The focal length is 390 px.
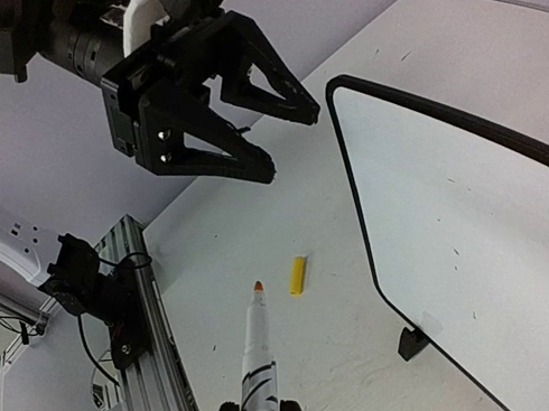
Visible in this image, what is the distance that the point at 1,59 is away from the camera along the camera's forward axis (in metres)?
0.21

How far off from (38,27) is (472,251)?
31.1 centimetres

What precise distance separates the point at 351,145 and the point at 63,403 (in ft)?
1.99

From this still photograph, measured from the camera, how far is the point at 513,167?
0.12 m

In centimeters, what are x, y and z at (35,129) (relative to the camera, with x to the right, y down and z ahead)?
(-38.8, -12.8, 53.8)

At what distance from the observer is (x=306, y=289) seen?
15.91 inches

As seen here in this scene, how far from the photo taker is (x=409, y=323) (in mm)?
300

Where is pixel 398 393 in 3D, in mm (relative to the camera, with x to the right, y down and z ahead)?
(105, 157, 287)

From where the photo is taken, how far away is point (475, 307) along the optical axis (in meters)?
0.20

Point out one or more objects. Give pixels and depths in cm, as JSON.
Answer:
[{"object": "board", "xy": [494, 232], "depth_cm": 15.1}, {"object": "yellow cap", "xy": [297, 274], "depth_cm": 41.6}, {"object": "marker", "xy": [260, 361], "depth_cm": 10.2}]

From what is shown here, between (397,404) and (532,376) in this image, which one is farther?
(397,404)

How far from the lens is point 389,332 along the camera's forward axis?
1.069 feet

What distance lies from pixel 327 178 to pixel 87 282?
0.34 m

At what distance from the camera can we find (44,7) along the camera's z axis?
0.707ft

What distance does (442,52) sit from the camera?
0.50 metres

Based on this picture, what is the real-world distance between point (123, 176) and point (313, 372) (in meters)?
0.48

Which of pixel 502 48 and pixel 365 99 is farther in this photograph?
pixel 502 48

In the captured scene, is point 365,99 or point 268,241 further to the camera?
point 268,241
